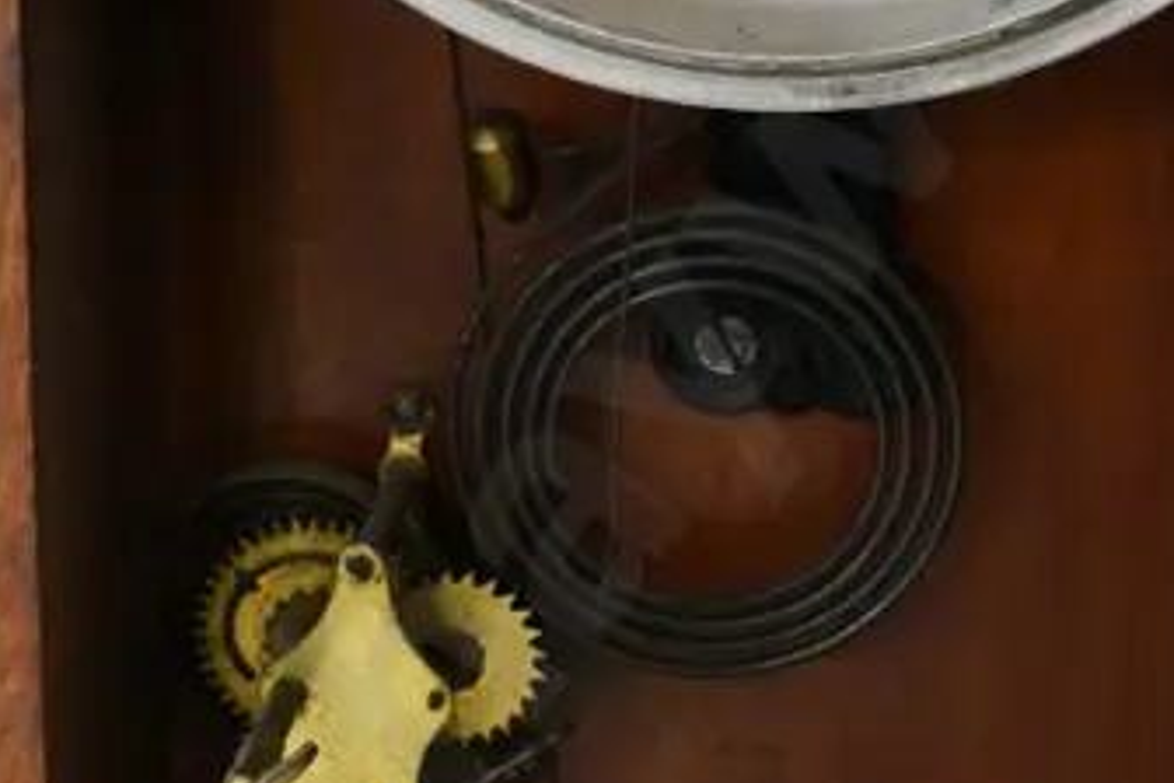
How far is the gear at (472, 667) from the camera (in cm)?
43.7
